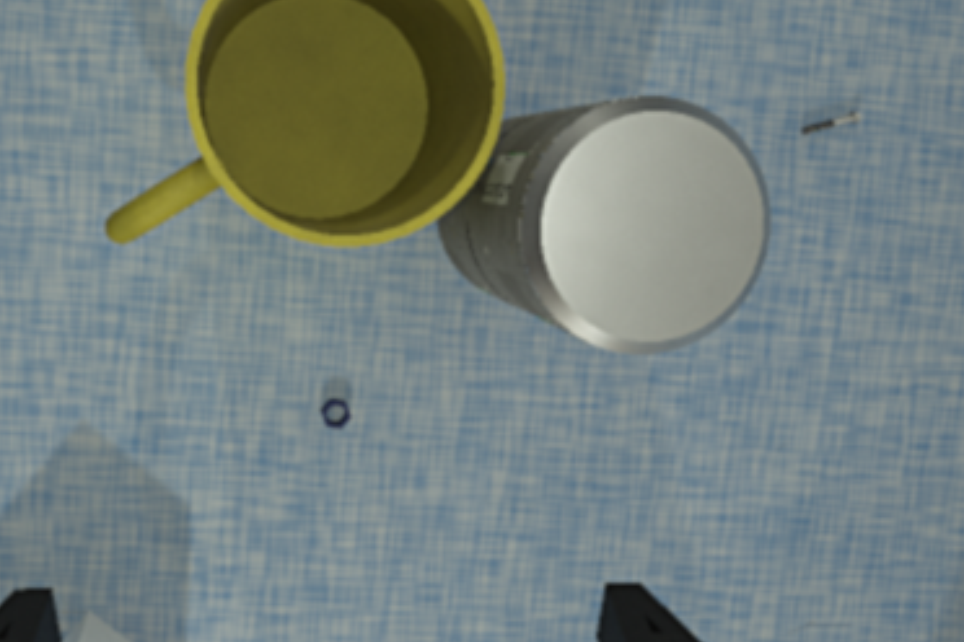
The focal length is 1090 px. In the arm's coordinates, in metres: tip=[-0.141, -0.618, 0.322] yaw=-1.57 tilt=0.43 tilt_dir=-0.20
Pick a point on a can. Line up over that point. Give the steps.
Can: pixel (615, 221)
Spot straight below the gripper: (262, 312)
Offset right in the picture ≈ 0.085 m
Offset up in the picture ≈ 0.038 m
Picture right, in the arm's axes = (cos(yaw), sin(yaw)) = (cos(-1.57), sin(-1.57)) = (0.001, -1.000)
Picture up, in the arm's axes = (-sin(yaw), cos(yaw)) = (1.000, 0.001)
Move = offset right × picture right + offset up × picture up = 0.085 × (0.001, -1.000) + 0.038 × (1.000, 0.001) = (0.038, -0.085) m
Goal = tip + move = (-0.141, -0.618) + (0.038, -0.085) = (-0.103, -0.703) m
Distance to move = √(0.038² + (-0.085)²) = 0.093 m
Lined up before the move (within 0.02 m)? 0.093 ≥ 0.02, so no
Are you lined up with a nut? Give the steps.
Nut: pixel (338, 423)
Spot straight below the gripper: (262, 312)
Offset right in the picture ≈ 0.027 m
Offset up in the picture ≈ -0.040 m
Picture right, in the arm's axes = (cos(yaw), sin(yaw)) = (cos(-1.57), sin(-1.57)) = (0.001, -1.000)
Picture up, in the arm's axes = (-sin(yaw), cos(yaw)) = (1.000, 0.001)
Move = offset right × picture right + offset up × picture up = 0.027 × (0.001, -1.000) + (-0.040) × (1.000, 0.001) = (-0.040, -0.027) m
Goal = tip + move = (-0.141, -0.618) + (-0.040, -0.027) = (-0.181, -0.645) m
Distance to move = √((-0.040)² + (-0.027)²) = 0.048 m
Lined up (within 0.02 m)? 0.048 ≥ 0.02, so no
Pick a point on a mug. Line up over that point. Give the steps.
Mug: pixel (335, 89)
Spot straight below the gripper: (262, 312)
Offset right in the picture ≈ 0.026 m
Offset up in the picture ≈ 0.078 m
Picture right, in the arm's axes = (cos(yaw), sin(yaw)) = (cos(-1.57), sin(-1.57)) = (0.001, -1.000)
Picture up, in the arm's axes = (-sin(yaw), cos(yaw)) = (1.000, 0.001)
Move = offset right × picture right + offset up × picture up = 0.026 × (0.001, -1.000) + 0.078 × (1.000, 0.001) = (0.078, -0.026) m
Goal = tip + move = (-0.141, -0.618) + (0.078, -0.026) = (-0.063, -0.644) m
Distance to move = √(0.078² + (-0.026)²) = 0.082 m
Lined up before the move (within 0.02 m)? 0.082 ≥ 0.02, so no
